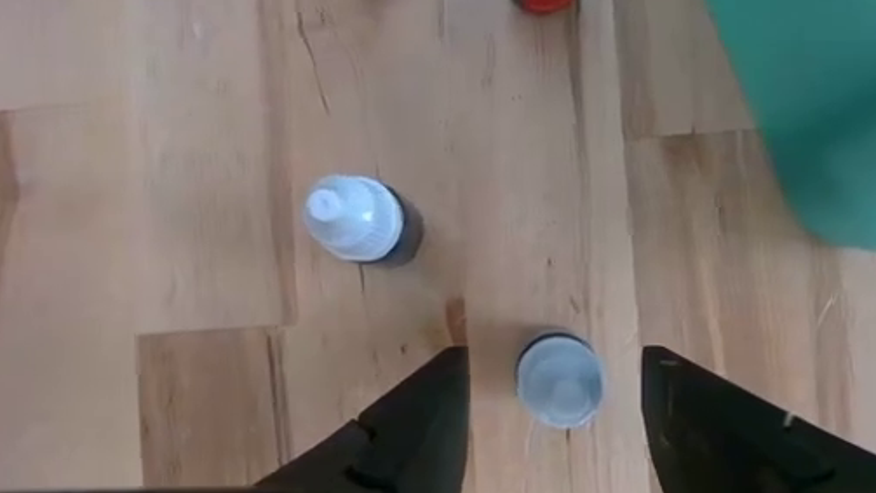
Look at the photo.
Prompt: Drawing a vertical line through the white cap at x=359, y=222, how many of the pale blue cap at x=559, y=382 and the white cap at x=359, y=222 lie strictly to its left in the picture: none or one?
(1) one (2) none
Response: (2)

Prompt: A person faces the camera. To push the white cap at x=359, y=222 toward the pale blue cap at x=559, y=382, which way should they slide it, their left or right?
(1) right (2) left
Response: (2)

